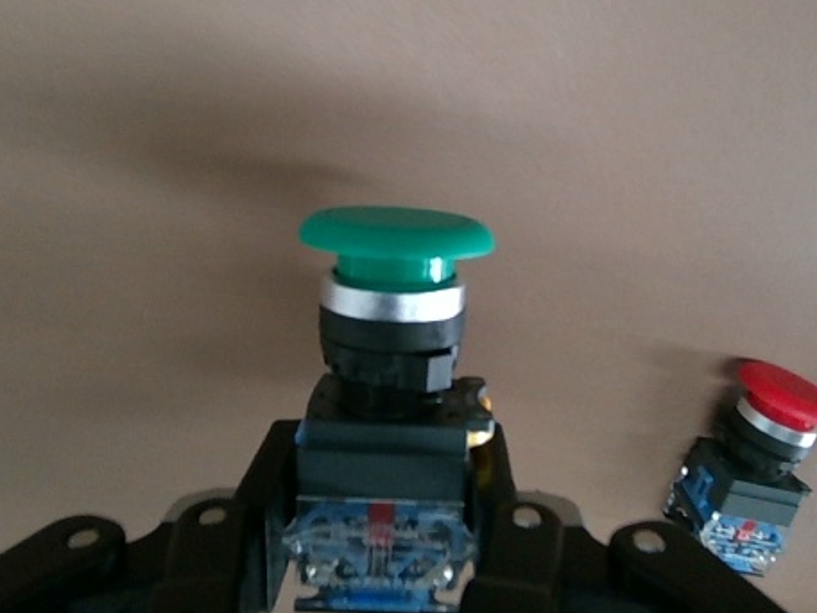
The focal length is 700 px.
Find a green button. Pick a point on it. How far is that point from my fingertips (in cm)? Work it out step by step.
Where the fingertips would meet: at (390, 465), depth ≈ 16.4 cm
Green button: at (396, 237), depth ≈ 14.1 cm
Ahead = object depth - fingertip depth = 14.1 - 16.4 = -2.3 cm
Right of the fingertips ≈ 0.3 cm
Down from the fingertips ≈ -5.5 cm
Distance = √(ahead² + right² + down²) = √((-2.3)² + 0.3² + (-5.5)²) = 6.0 cm
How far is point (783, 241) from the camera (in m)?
0.272
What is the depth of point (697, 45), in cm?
24.9
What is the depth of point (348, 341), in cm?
14.0
